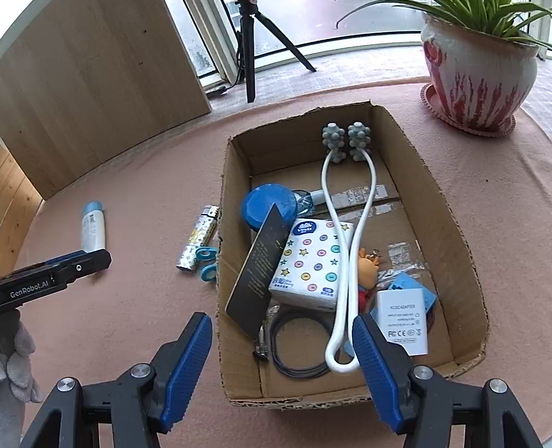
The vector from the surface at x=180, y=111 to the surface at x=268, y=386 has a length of 483 mm.
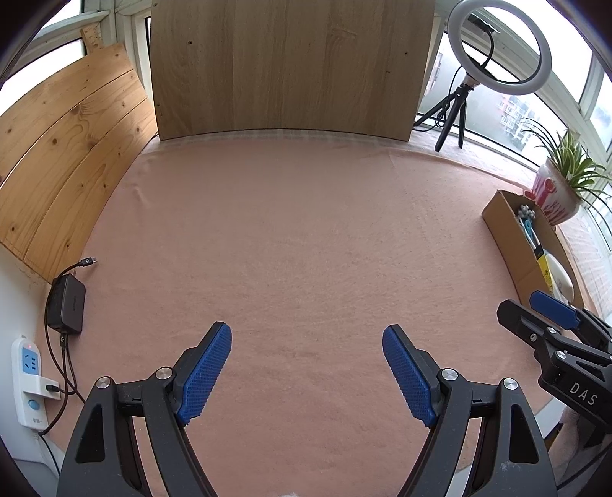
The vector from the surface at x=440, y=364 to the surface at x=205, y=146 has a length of 493 mm.
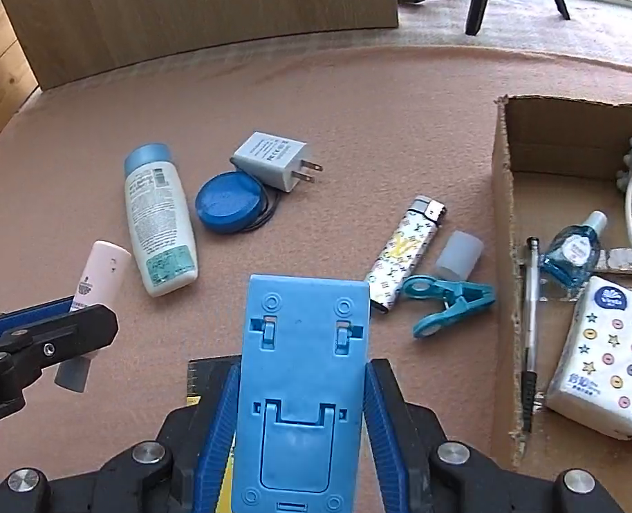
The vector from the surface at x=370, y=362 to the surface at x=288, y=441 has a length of 32 mm.
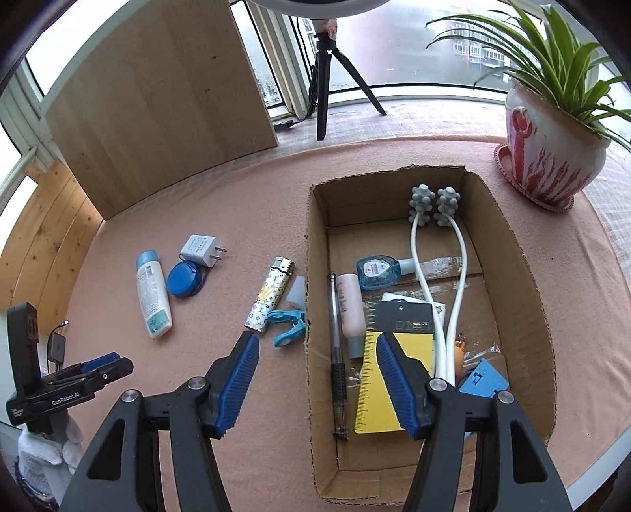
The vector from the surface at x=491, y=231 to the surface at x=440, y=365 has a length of 131 mm.
